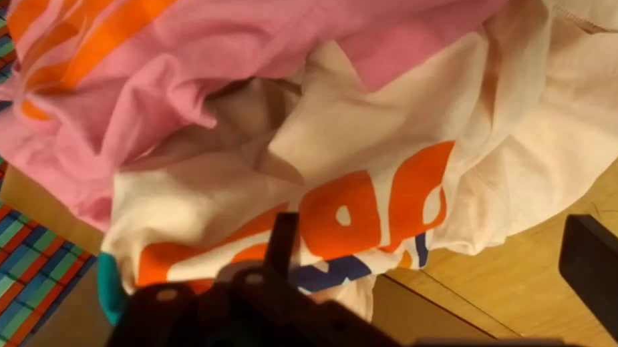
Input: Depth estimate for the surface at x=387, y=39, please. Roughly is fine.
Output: 19 centimeters.
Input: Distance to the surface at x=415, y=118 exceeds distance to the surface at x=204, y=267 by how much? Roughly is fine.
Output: 3 centimeters.
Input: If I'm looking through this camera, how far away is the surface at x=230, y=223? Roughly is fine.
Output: 19 centimeters.
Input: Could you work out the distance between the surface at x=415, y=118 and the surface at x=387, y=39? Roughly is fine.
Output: 4 centimeters.
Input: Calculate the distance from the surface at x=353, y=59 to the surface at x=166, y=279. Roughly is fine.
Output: 11 centimeters.
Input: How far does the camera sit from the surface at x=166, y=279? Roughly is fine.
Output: 18 centimeters.
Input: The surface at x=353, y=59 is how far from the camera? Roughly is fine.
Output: 20 centimeters.
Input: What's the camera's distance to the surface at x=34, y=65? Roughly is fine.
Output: 19 centimeters.
